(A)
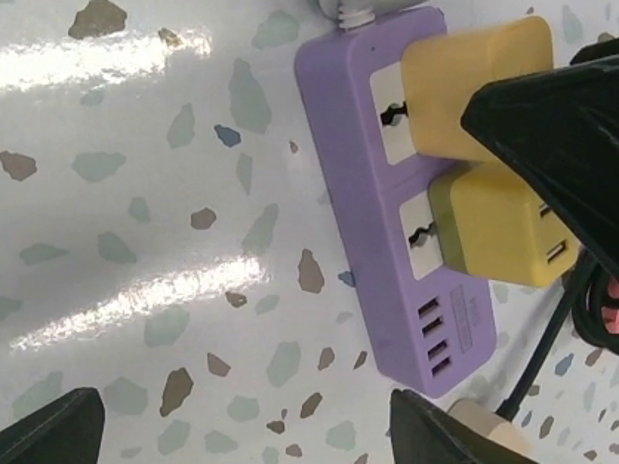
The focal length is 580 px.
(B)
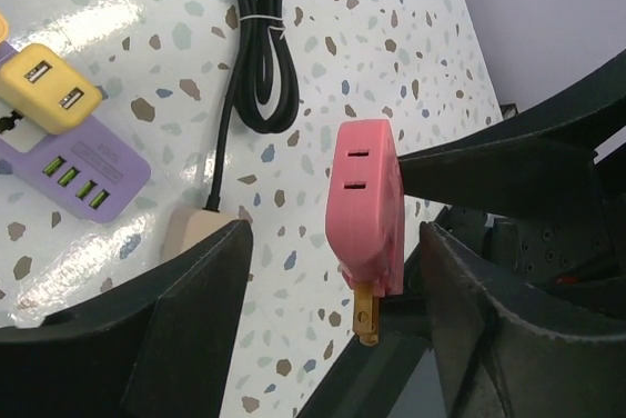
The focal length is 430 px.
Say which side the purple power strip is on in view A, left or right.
right

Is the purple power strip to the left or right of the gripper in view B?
left

